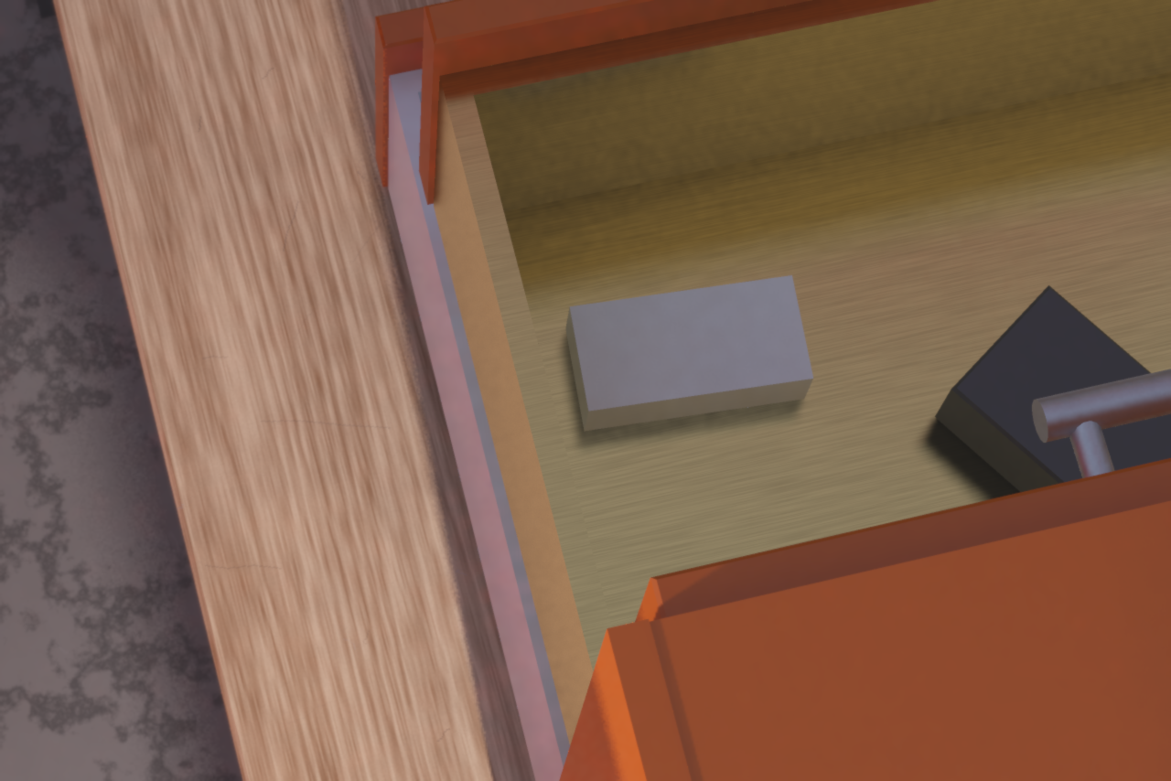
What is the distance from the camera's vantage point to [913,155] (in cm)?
94.1

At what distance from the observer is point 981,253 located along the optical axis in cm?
93.2

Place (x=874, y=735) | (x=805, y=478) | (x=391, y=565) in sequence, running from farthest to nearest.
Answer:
1. (x=391, y=565)
2. (x=805, y=478)
3. (x=874, y=735)

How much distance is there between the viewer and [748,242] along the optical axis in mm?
928

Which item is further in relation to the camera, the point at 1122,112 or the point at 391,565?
the point at 391,565

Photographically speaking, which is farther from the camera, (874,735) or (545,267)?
(545,267)

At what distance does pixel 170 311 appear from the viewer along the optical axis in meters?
1.061

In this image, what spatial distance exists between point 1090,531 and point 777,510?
278 mm

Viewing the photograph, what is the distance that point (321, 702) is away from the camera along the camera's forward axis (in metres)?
1.020

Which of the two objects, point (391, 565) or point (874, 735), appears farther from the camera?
point (391, 565)

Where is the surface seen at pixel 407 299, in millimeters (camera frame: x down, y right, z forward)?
(-33, -65, 1069)

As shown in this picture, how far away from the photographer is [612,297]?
0.919 meters

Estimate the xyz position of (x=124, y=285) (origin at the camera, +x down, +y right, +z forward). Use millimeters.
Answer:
(-38, -168, 1064)

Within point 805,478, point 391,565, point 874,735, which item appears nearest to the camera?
point 874,735

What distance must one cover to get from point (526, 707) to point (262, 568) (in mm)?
116

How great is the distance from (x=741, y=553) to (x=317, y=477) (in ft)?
0.684

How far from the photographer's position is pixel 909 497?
905 millimetres

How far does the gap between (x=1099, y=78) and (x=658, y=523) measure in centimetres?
20.8

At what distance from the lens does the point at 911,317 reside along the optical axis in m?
0.923

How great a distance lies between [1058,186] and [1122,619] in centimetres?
34.2

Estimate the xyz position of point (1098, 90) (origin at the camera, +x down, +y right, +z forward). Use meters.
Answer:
(-0.098, 0.167, 0.952)

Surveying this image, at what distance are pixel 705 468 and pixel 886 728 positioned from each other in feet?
0.975

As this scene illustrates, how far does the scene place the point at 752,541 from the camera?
0.897 meters
